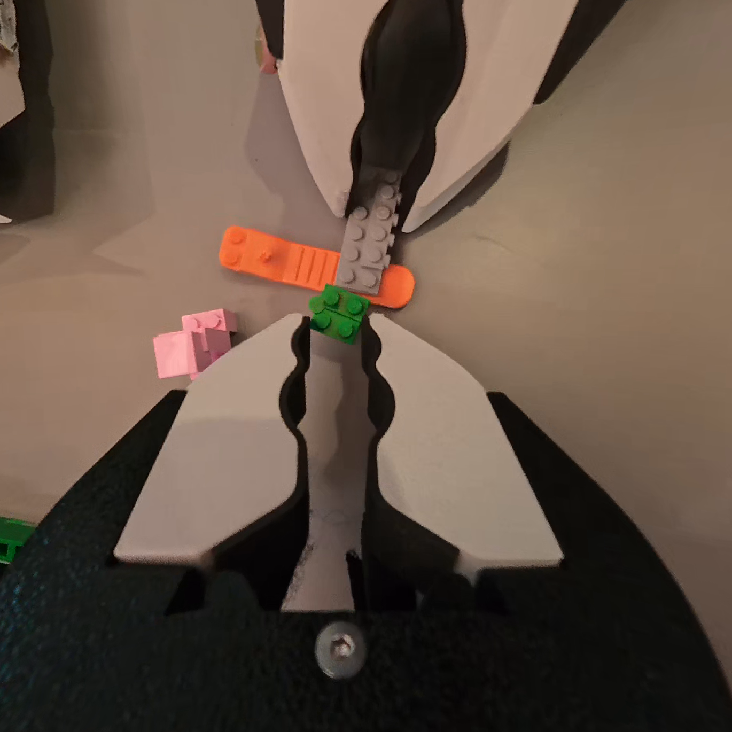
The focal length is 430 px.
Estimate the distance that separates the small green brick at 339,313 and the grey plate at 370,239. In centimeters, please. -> 3.3 centimetres
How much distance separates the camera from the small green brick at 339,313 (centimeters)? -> 14.1 centimetres
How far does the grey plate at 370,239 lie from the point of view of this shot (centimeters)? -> 15.4 centimetres
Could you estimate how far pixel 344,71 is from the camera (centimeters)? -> 11.0 centimetres
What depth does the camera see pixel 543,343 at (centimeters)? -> 16.0 centimetres
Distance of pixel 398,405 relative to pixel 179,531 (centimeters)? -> 4.8 centimetres
